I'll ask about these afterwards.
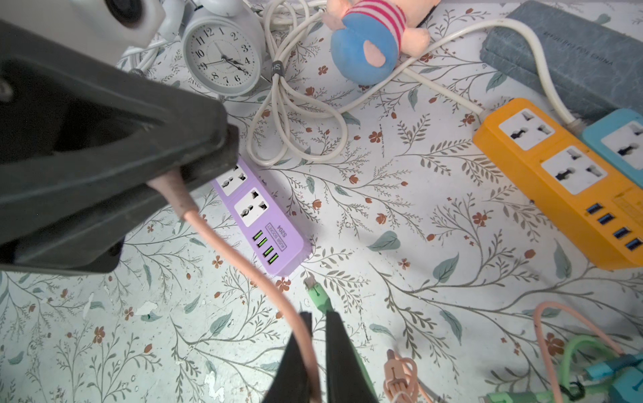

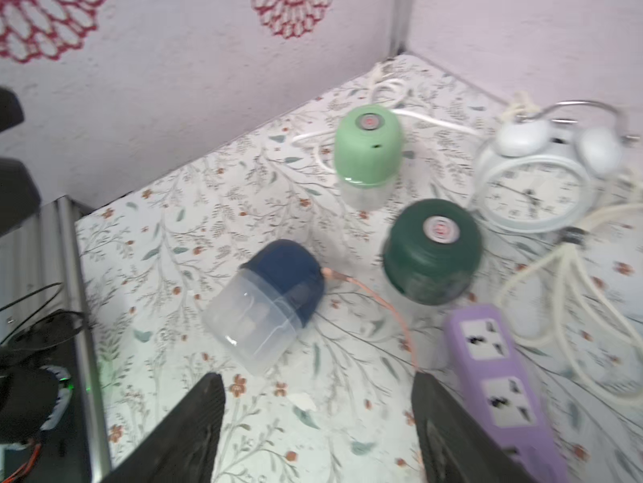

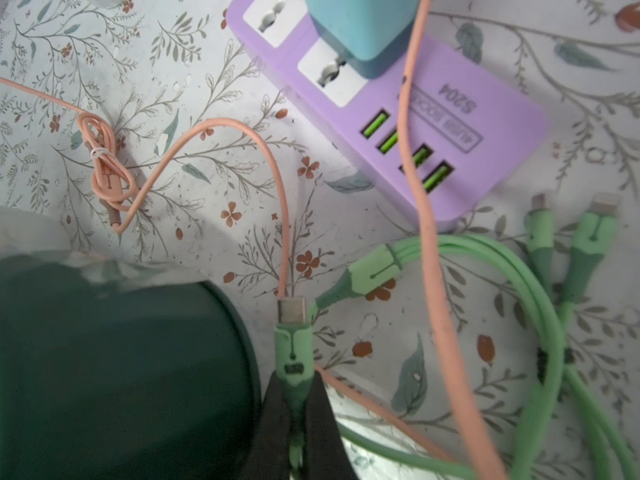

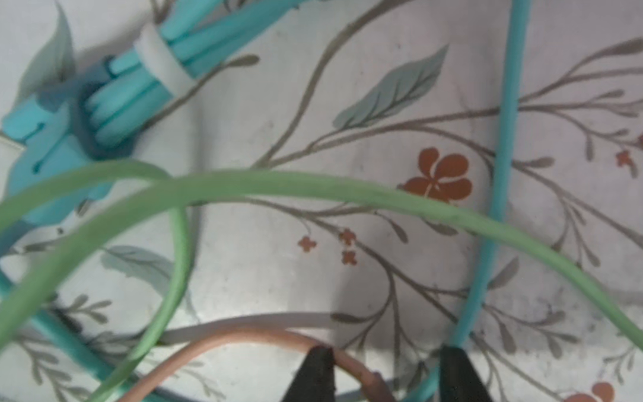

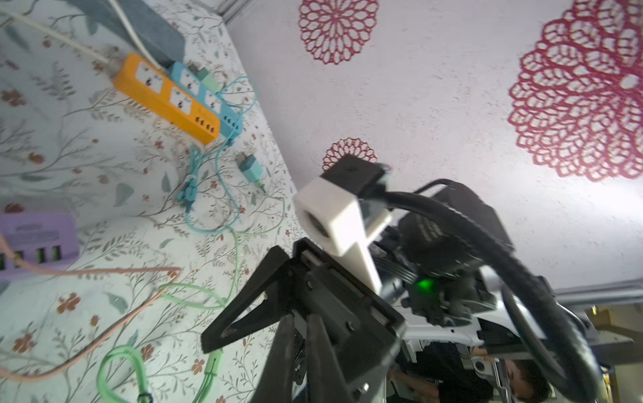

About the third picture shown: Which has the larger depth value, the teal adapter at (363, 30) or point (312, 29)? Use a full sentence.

When the teal adapter at (363, 30) and point (312, 29) are compared by camera distance, the farther is point (312, 29).

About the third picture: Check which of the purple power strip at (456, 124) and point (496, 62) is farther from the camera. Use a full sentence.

As for the purple power strip at (456, 124) and point (496, 62), the farther away is point (496, 62).

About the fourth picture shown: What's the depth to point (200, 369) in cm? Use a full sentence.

Relative to the camera, point (200, 369) sits at a depth of 12.0 cm.

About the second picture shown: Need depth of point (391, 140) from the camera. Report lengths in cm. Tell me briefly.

Point (391, 140) appears at a camera distance of 30.5 cm.

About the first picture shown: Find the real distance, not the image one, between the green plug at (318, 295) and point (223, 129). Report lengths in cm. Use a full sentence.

Between the green plug at (318, 295) and point (223, 129), the distance is 20.8 cm.

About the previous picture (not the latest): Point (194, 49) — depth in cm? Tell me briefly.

The z-distance from the camera to point (194, 49) is 8.7 cm.

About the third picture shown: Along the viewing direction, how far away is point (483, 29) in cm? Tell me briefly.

Point (483, 29) appears at a camera distance of 13.2 cm.

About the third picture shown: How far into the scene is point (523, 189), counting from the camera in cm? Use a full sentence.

Relative to the camera, point (523, 189) sits at a depth of 11.9 cm.

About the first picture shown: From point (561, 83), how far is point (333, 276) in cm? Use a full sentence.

The real-world distance between point (561, 83) and point (333, 276) is approximately 30.4 cm.

